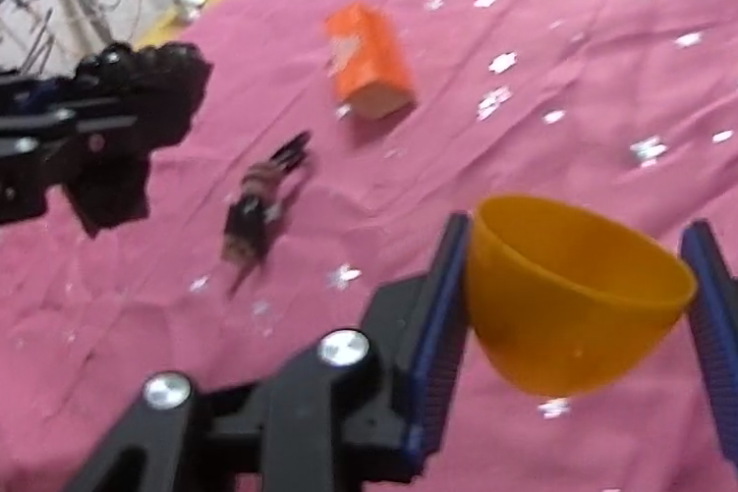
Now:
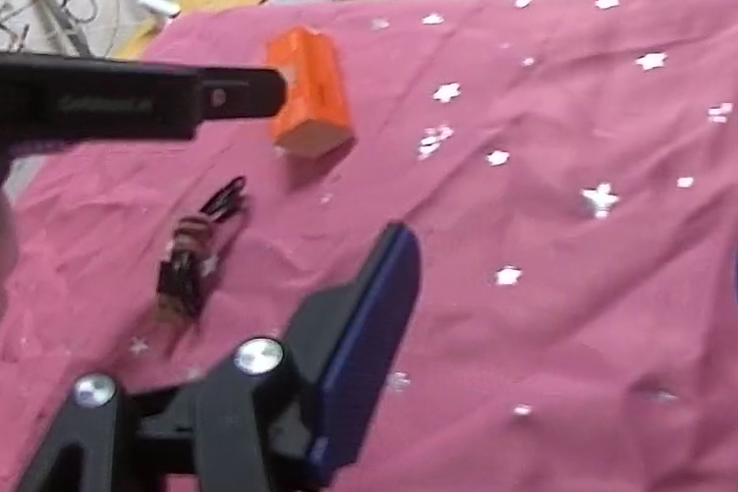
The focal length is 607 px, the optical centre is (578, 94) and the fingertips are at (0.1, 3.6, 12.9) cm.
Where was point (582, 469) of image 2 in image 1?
[641, 371]
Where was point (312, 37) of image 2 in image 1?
[371, 13]
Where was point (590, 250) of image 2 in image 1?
[640, 191]
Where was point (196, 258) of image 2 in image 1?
[263, 203]
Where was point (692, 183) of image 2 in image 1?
[728, 137]
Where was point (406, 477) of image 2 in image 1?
[474, 388]
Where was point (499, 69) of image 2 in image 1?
[551, 43]
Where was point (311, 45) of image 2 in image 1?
[371, 19]
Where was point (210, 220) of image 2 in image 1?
[277, 169]
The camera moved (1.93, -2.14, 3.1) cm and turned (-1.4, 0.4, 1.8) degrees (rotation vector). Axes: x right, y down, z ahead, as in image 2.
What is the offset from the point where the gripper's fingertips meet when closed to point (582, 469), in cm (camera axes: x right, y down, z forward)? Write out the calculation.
Same point in image 1: (641, 371)
Lens distortion: too large to triangulate
Depth ≈ 13.7 cm
Right of the camera ≈ 0.1 cm
Down from the camera ≈ 9.9 cm
Offset = (right, down, depth) - fingertips = (0.1, 9.9, 13.7) - (0.1, 3.6, 12.9) = (0.0, 6.3, 0.8) cm
Between the fingers? no
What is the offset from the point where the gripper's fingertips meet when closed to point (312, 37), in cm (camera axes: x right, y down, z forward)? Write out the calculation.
Same point in image 1: (371, 13)
Lens distortion: too large to triangulate
Depth ≈ 31.1 cm
Right of the camera ≈ -14.7 cm
Down from the camera ≈ -3.1 cm
Offset = (right, down, depth) - fingertips = (-14.7, -3.1, 31.1) - (0.1, 3.6, 12.9) = (-14.8, -6.7, 18.2) cm
Between the fingers? no
